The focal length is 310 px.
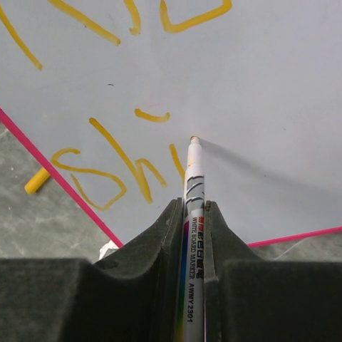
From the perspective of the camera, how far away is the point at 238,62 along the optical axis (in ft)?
0.471

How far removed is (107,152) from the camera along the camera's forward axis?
0.188 m

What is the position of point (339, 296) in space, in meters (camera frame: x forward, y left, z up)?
(0.029, -0.017, -0.013)

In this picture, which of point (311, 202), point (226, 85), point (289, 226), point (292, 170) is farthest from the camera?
point (289, 226)

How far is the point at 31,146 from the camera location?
0.187 meters

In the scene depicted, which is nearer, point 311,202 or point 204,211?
point 204,211

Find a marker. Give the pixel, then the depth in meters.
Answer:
(194, 178), 0.151 meters

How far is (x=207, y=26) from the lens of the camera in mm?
133

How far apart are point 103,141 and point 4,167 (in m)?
0.247

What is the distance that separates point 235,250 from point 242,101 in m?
0.097

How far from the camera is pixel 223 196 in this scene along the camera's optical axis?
8.44 inches

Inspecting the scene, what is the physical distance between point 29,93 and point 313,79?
14.2 centimetres

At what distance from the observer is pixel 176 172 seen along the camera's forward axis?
0.652ft

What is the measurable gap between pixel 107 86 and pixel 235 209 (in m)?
0.127

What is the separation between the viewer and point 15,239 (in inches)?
14.23

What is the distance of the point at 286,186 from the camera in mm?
206

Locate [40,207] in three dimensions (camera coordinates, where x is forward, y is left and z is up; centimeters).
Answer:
(35.6, 14.2, -4.0)

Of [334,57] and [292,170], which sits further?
[292,170]
